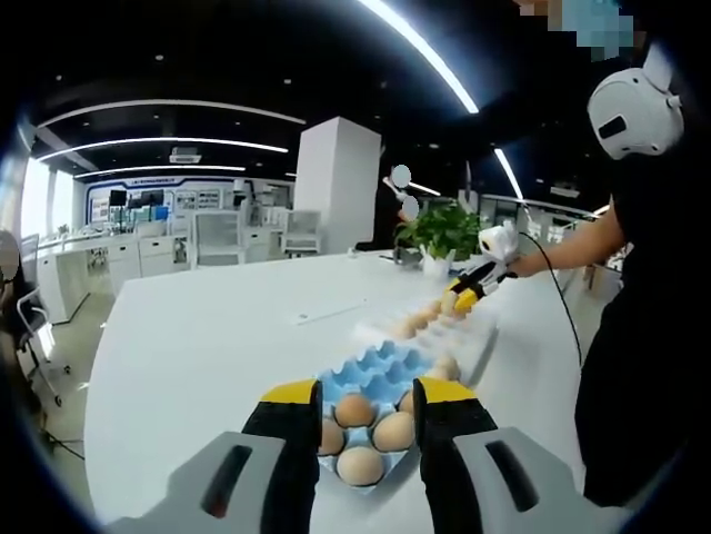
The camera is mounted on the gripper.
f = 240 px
Identify the one closer to the camera: the large white table at (211, 334) or the blue egg tray at (372, 367).
A) the blue egg tray
B) the large white table
Answer: A
Checking: how far is the white pillar at (334, 184) from my camera right now?
A) 1.134 m
B) 3.264 m
C) 1.614 m
D) 2.295 m
Answer: B
Check whether the distance from the camera to the potted plant at (442, 231) exceeds 2 m.
A) Yes
B) No
Answer: B
What's the z-distance of the white tray at (472, 345) from the camera?
A) 0.390 m
B) 1.596 m
C) 0.193 m
D) 0.789 m
Answer: A
Depth of pixel (359, 174) from the viewer?
A) 1.878 m
B) 3.499 m
Answer: B
Need to know the nearer one: pixel (236, 349) or pixel (454, 95).
A) pixel (454, 95)
B) pixel (236, 349)
Answer: B
please estimate depth for pixel (289, 288)
A) 2.992 m
B) 1.451 m
C) 0.703 m
Answer: C
